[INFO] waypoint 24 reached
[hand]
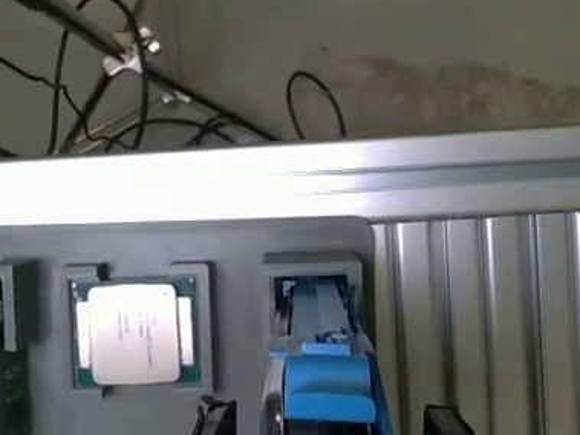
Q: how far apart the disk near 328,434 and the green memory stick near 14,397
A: ~192 mm
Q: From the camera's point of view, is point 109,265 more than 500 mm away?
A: no
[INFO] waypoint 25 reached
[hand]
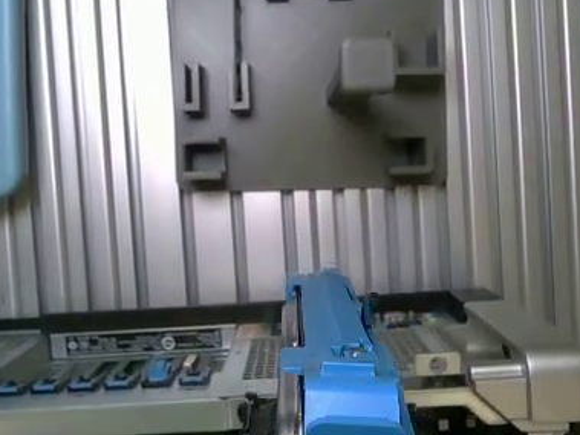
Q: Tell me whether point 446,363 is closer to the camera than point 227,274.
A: yes
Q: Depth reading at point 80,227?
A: ~466 mm
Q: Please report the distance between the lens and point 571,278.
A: ~472 mm
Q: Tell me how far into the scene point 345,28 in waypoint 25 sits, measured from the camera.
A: ~452 mm
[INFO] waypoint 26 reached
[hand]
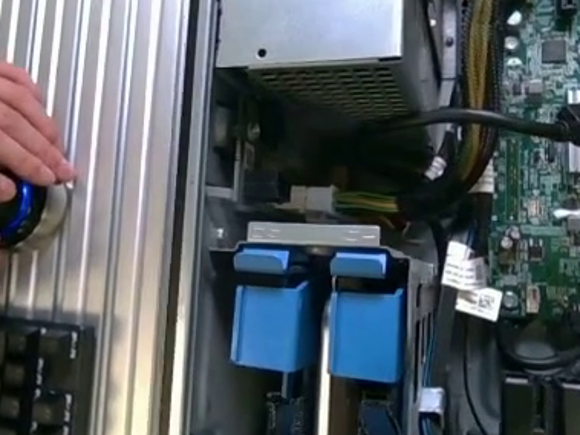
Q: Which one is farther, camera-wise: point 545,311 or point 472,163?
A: point 545,311
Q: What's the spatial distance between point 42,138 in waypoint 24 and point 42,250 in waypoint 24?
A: ~938 mm
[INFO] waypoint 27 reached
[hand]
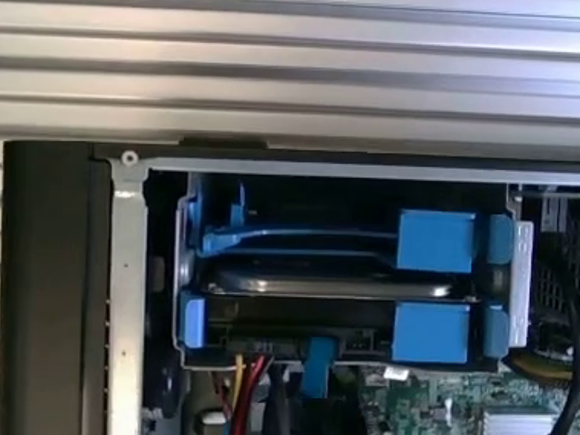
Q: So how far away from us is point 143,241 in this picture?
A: ~192 mm
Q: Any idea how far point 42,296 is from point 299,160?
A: ~92 mm
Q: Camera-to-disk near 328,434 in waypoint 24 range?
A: ~115 mm
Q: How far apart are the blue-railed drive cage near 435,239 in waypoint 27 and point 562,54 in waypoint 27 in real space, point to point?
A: ~232 mm
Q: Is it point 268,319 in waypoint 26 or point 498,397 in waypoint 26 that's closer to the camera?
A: point 268,319 in waypoint 26
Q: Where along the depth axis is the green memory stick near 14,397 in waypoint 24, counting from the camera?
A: ~256 mm
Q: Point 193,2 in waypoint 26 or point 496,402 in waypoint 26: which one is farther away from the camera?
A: point 496,402 in waypoint 26
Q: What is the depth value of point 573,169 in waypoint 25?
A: ~466 mm
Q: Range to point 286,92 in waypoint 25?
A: ~456 mm
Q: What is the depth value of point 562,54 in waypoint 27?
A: ~375 mm
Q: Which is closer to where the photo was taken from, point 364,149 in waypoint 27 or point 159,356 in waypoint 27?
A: point 159,356 in waypoint 27
